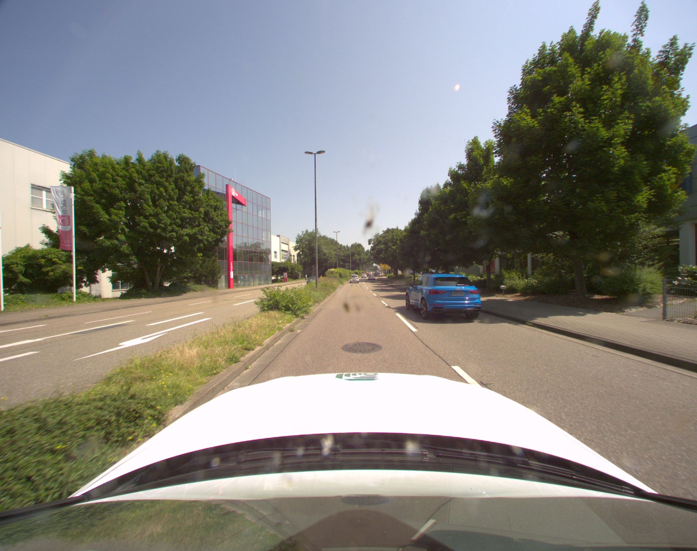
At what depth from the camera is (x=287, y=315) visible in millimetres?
8653

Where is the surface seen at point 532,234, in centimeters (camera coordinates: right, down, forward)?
(741, -160, 1078)

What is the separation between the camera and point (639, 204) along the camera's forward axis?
928 cm

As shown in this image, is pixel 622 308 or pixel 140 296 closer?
pixel 622 308

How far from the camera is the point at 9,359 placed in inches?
212

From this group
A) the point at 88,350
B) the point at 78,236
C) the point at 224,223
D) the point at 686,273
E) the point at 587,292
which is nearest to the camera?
the point at 88,350

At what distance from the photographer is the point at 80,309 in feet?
48.3

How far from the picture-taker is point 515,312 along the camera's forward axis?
9523 mm

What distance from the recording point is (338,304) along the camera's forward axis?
46.4 feet

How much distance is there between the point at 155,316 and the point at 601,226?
17657 millimetres

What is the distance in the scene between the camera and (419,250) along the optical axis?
1064 inches

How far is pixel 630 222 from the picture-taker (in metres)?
9.81

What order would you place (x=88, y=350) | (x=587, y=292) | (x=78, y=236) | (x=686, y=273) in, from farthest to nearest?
1. (x=78, y=236)
2. (x=587, y=292)
3. (x=686, y=273)
4. (x=88, y=350)

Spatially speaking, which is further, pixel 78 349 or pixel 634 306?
pixel 634 306

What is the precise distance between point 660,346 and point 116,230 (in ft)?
86.8

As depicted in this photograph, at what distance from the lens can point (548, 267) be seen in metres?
17.6

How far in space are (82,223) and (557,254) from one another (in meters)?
29.2

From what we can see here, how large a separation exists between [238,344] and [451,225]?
16240mm

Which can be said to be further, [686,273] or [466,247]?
[466,247]

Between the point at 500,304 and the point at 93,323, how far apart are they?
16718 mm

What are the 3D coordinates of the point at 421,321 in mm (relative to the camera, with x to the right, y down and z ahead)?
(2238, 1553, 8571)

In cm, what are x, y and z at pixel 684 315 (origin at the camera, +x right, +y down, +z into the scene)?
(890, 111, 700)

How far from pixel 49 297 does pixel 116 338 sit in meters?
15.5
